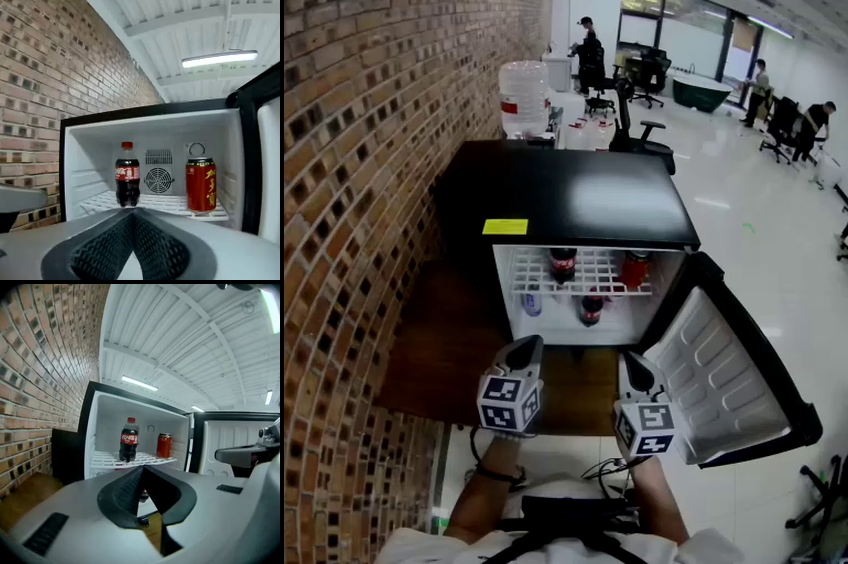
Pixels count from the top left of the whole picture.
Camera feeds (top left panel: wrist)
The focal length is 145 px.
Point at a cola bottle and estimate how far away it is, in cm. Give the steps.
Position in the image: (127, 176)
Edge pixels: (115, 174), (139, 174)
Apparent size = 139 - 115 = 24 px
True size: about 5.8 cm
Distance = focal length * true size / apparent size = 145 * 5.8 / 24 = 35.0 cm
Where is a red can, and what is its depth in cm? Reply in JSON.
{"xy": [201, 185], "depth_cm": 27.2}
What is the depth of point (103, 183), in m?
0.46
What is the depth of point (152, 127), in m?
0.33
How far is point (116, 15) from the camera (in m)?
1.39
